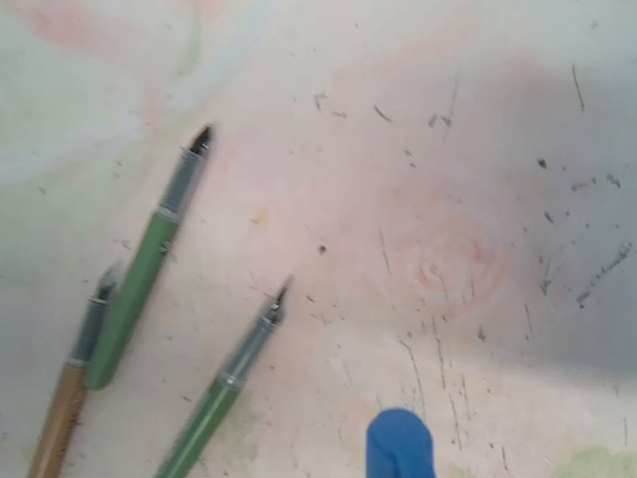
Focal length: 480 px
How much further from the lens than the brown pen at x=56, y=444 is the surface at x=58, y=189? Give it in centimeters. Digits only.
3.8

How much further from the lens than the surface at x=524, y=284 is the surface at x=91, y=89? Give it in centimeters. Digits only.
10.2

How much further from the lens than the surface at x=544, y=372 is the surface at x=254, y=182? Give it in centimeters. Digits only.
6.3

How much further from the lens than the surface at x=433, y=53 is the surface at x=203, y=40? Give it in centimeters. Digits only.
4.7

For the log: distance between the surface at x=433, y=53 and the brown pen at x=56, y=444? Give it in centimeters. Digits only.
23.3

